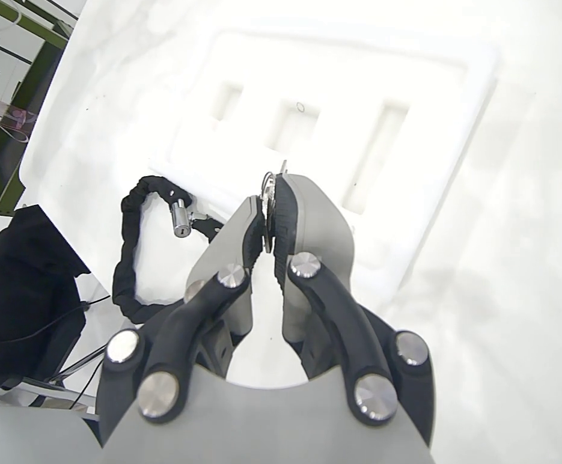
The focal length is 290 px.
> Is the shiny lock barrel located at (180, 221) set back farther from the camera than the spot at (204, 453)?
Yes
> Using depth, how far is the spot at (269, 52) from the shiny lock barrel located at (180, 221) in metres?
0.206 m
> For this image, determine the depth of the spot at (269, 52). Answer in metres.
0.284 m
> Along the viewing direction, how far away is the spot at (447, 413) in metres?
0.234 m
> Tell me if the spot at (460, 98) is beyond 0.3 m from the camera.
No
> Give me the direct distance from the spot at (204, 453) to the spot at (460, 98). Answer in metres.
0.250 m
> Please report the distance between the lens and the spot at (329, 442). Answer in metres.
0.059 m
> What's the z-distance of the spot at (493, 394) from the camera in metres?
0.220 m
